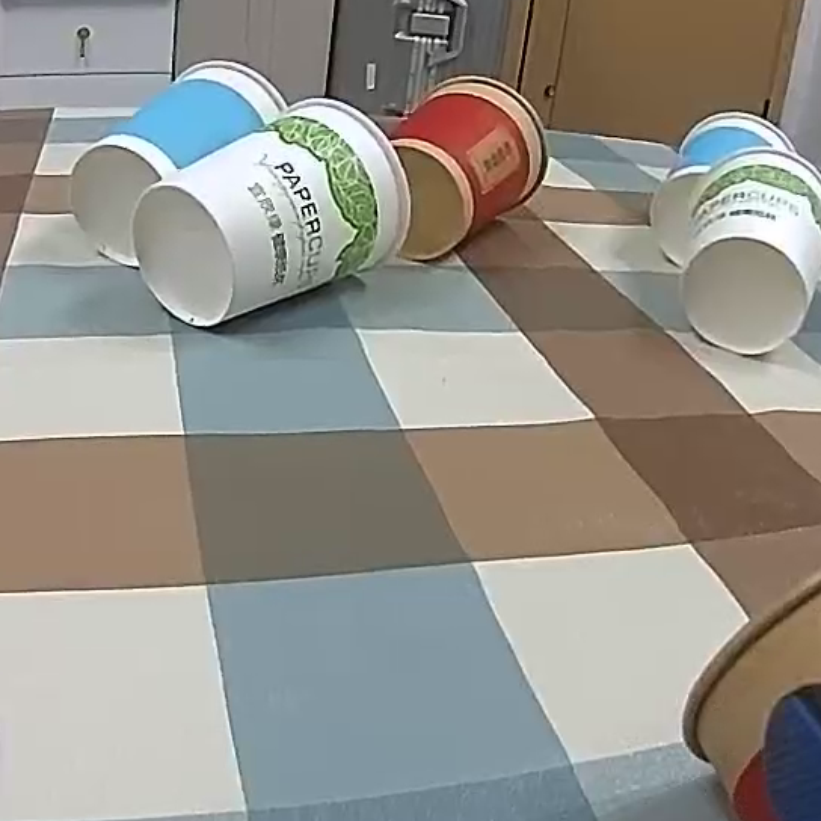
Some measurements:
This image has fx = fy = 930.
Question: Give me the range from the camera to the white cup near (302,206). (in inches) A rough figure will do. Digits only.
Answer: 12

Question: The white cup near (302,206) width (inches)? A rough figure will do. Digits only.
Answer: 2

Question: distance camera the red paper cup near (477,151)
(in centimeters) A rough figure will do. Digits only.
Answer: 39

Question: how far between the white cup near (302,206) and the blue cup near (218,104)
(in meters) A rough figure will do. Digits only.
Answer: 0.09

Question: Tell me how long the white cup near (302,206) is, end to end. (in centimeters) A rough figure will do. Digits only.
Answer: 10

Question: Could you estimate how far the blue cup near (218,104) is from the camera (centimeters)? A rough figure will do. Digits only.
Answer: 37

